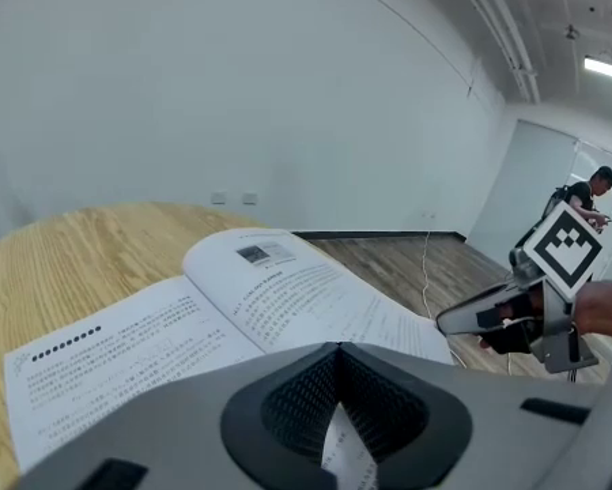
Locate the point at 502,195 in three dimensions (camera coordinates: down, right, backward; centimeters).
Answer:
(-86.1, 323.3, -246.0)

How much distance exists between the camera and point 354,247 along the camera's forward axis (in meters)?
2.019

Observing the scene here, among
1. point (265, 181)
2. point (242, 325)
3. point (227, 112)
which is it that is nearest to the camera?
point (242, 325)

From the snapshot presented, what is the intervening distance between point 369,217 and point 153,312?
83.66 inches

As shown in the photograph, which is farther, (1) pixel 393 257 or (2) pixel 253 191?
(1) pixel 393 257

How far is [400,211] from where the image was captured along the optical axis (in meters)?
2.244

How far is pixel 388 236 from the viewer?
237.0 cm

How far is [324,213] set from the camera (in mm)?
1841

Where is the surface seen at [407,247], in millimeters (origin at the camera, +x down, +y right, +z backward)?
(23, 1226, -2300)

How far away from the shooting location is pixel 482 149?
2.294 metres

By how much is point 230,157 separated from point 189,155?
0.264 meters

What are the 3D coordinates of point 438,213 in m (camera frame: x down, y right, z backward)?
(-0.478, 1.909, -2.584)

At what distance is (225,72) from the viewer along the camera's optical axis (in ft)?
3.331

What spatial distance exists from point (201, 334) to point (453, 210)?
3.593 meters

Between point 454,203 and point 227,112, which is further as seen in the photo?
point 454,203

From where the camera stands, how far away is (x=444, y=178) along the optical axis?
2.269m

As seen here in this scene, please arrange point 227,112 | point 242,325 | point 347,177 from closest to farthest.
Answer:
point 242,325 → point 227,112 → point 347,177

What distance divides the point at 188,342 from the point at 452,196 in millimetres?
3371

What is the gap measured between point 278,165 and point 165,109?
32.45 inches

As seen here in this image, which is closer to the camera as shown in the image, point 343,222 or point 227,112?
point 227,112

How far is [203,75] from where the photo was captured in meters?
0.978

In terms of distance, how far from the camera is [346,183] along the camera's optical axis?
1768mm

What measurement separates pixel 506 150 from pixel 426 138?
2.115m
